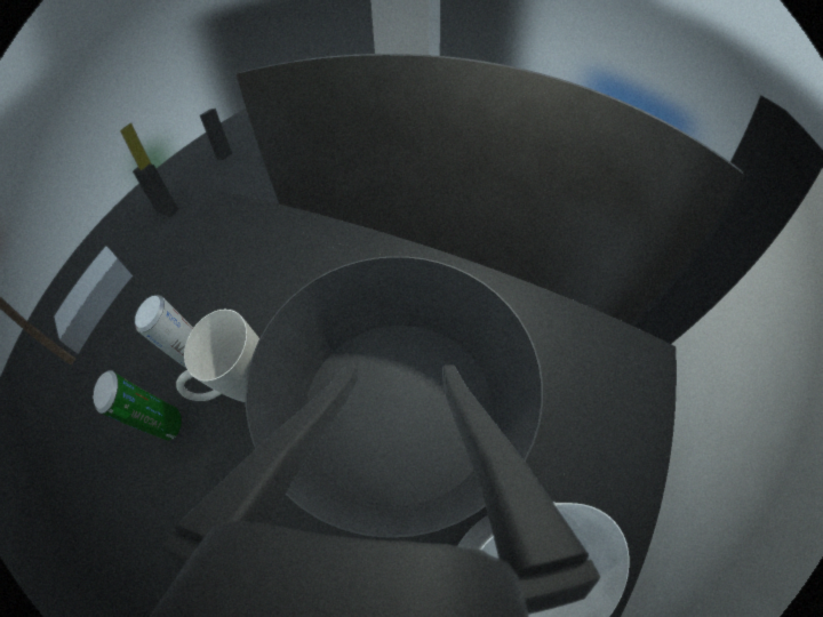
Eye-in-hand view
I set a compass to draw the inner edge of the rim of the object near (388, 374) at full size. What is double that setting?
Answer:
252 mm
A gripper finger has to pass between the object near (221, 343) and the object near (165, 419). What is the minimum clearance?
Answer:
52 mm
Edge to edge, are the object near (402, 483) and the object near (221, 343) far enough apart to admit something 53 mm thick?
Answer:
Nope
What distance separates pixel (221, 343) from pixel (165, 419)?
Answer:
137 mm
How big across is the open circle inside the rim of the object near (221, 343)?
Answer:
84 mm
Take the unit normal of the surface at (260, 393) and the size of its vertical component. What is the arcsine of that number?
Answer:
2°
